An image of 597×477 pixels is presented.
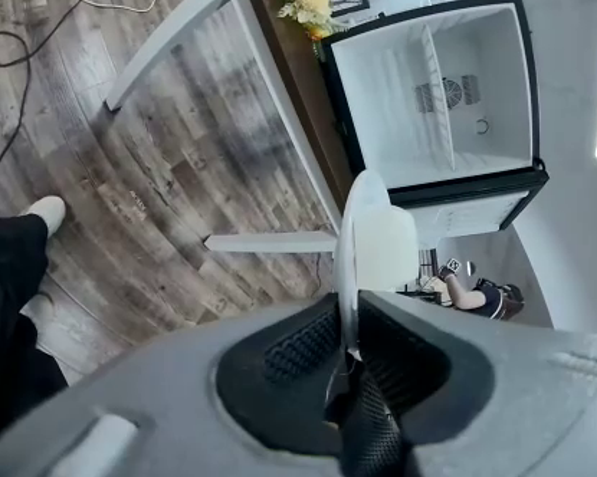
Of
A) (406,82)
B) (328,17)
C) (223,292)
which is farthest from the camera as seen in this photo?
(223,292)

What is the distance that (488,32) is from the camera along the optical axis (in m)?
0.235

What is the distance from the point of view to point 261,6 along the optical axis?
0.773 feet

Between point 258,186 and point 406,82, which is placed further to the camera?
point 258,186

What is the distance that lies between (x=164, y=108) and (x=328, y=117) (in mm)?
805

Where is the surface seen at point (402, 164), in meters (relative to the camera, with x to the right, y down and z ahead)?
(0.301, -0.213, 0.560)

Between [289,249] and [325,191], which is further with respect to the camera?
[289,249]

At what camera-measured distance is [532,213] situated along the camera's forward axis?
173.4cm

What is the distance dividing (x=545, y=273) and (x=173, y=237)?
368.4cm

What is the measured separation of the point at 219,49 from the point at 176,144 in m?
0.665

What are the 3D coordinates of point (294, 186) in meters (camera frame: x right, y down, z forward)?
(-0.040, -0.396, 1.639)

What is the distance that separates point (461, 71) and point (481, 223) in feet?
1.646

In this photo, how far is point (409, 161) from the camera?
56.1 cm

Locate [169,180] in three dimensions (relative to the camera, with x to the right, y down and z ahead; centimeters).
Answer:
(-55.3, -21.8, 87.0)

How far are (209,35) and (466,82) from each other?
1.333m

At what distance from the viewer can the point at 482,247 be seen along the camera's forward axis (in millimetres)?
2535

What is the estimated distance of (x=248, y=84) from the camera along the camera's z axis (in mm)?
1190

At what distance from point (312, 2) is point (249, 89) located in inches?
44.45

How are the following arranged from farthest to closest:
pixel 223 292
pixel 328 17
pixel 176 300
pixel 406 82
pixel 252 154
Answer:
pixel 252 154
pixel 223 292
pixel 176 300
pixel 406 82
pixel 328 17

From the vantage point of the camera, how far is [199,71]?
0.900 metres

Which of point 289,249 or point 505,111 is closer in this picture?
point 505,111

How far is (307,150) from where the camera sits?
16.44 inches

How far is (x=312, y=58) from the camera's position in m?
0.373
